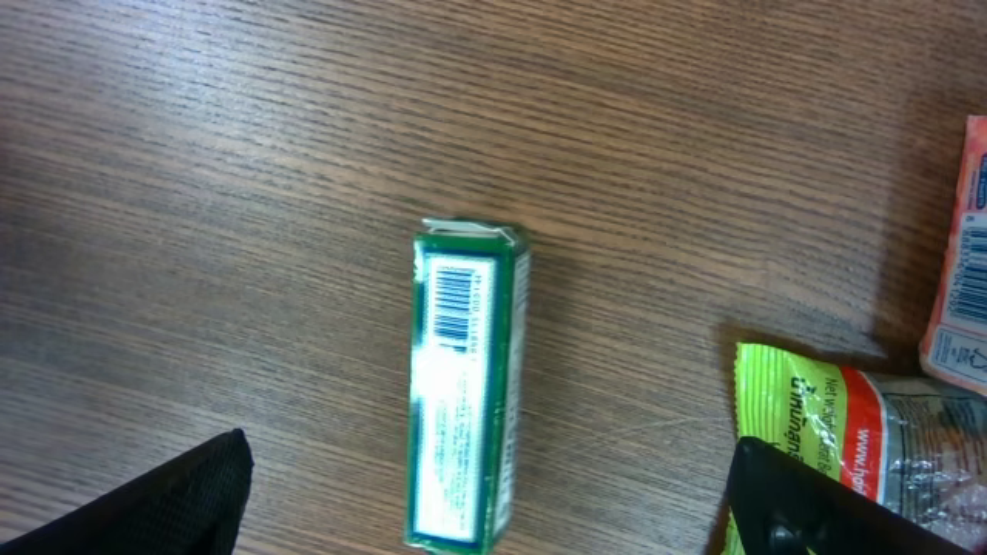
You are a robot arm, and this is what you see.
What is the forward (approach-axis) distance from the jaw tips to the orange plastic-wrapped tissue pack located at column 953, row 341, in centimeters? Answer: 4.8 cm
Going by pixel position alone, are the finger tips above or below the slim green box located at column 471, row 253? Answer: below
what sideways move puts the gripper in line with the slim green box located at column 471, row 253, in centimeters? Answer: 0.4 cm to the left
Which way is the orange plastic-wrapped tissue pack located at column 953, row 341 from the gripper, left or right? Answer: right
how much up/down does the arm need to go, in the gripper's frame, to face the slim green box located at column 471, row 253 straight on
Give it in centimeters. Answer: 2.5 cm up
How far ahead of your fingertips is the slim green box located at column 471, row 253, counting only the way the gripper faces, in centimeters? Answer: 4.4 cm
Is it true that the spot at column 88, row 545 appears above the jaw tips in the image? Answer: no
